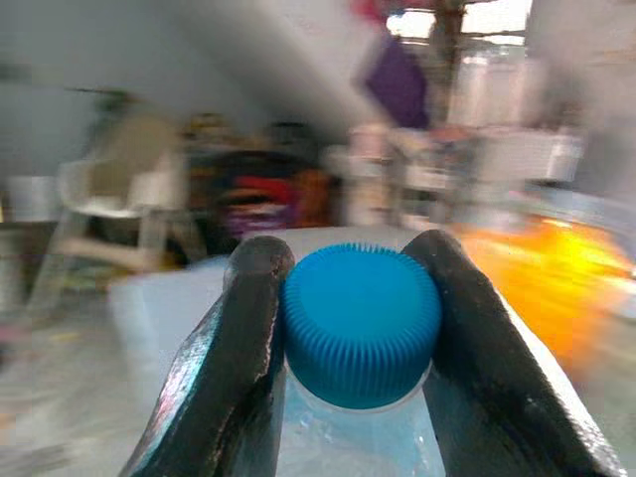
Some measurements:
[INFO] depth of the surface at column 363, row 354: 0.064 meters.
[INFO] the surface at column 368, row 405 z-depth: 0.069 meters.
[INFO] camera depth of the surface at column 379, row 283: 0.074 meters.
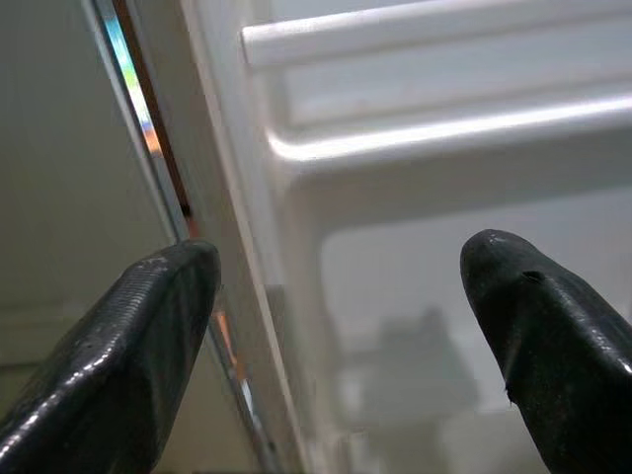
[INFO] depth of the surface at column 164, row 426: 0.073 meters.
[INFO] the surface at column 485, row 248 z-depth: 0.091 meters.
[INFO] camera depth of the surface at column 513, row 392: 0.079 meters.
